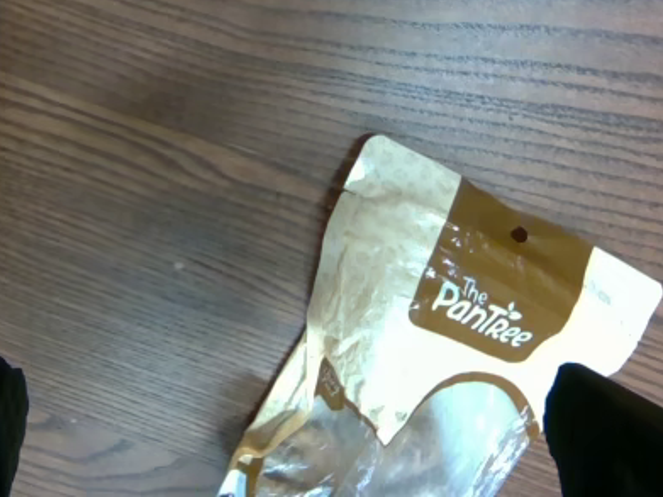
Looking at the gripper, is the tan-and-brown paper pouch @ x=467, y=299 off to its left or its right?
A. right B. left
A. right
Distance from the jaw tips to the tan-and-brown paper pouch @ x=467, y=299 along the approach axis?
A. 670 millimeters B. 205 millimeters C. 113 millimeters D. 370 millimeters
C. 113 millimeters
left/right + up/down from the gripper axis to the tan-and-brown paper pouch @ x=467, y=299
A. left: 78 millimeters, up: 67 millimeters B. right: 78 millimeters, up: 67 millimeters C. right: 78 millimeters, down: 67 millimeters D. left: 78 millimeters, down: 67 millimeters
C. right: 78 millimeters, down: 67 millimeters
